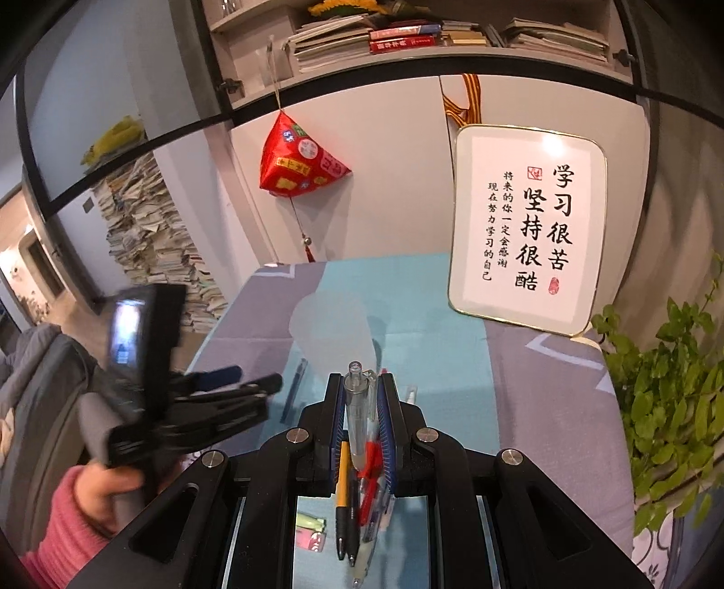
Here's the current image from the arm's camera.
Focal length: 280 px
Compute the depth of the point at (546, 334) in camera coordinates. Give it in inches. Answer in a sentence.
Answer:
From the lens, the point at (546, 334) is about 11.3 in away.
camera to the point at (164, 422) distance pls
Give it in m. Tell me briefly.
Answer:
The point at (164, 422) is at a depth of 0.120 m.
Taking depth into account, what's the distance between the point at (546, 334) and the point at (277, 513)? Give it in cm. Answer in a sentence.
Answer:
The vector from the point at (546, 334) to the point at (277, 513) has a length of 34.5 cm.
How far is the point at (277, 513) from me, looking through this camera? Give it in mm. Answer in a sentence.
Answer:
From the viewpoint of this photo, the point at (277, 513) is 49 mm away.
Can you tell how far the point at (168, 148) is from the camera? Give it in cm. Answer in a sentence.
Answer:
Measured from the camera, the point at (168, 148) is 53.6 cm away.
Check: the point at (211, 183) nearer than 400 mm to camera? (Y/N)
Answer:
N
